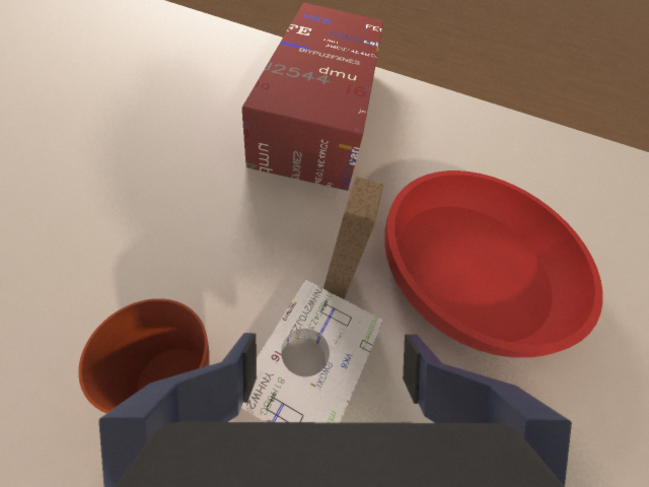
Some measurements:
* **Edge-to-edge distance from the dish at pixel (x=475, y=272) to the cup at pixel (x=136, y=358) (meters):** 0.12
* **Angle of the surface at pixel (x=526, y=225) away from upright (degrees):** 32
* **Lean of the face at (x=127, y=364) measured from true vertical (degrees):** 9
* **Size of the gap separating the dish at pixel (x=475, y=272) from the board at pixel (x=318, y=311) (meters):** 0.02
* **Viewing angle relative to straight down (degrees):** 36
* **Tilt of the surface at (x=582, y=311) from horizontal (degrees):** 82
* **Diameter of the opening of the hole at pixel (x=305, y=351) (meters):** 0.03
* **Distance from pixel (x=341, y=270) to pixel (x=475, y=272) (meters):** 0.11
